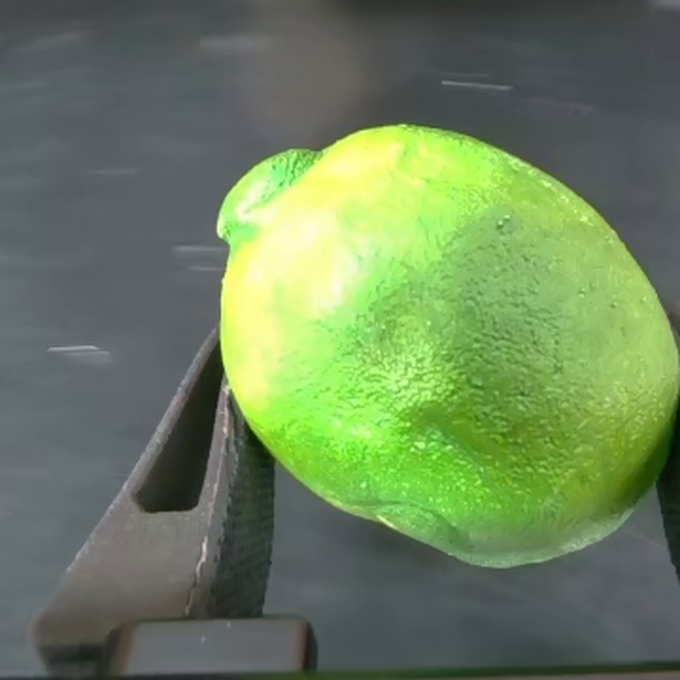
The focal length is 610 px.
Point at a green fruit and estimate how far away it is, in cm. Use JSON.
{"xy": [452, 361], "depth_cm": 7.3}
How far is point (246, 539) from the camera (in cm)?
8.6
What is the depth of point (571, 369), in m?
0.077
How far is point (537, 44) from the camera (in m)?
0.156
